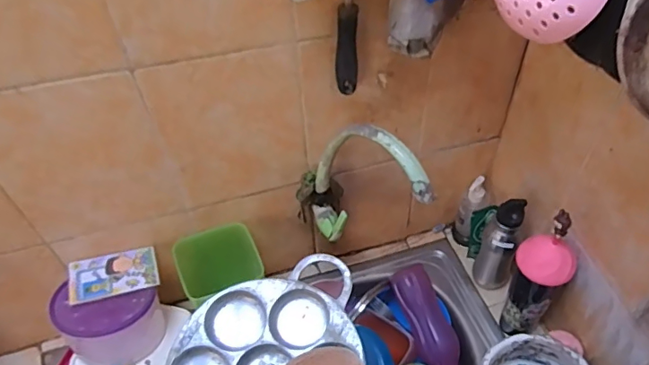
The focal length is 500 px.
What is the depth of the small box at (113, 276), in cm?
76.8
